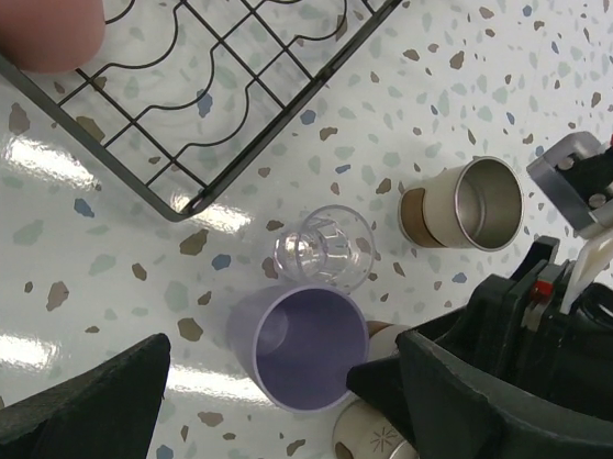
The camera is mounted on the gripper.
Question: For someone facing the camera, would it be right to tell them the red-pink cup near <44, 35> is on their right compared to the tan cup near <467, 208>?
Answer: yes

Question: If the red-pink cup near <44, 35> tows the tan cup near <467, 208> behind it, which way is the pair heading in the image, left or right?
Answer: left

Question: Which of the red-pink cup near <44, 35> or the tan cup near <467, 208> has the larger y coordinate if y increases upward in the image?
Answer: the red-pink cup

